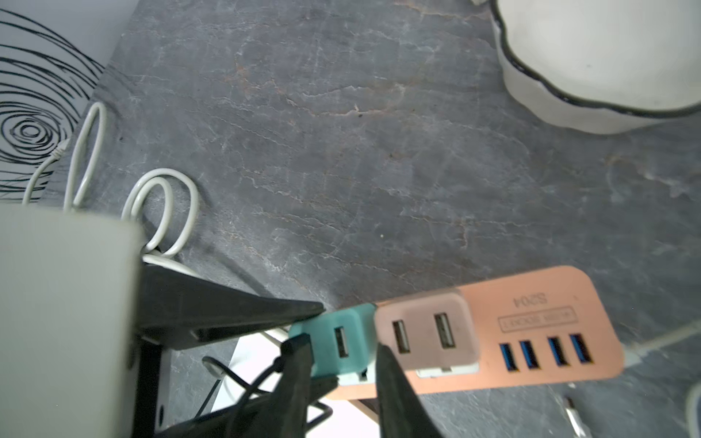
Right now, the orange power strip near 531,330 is 10.2cm from the gripper tips.
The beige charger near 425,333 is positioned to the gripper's right.
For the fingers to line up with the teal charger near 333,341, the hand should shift 0.5cm to the left.
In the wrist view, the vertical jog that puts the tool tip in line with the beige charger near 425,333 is 0.3cm up.
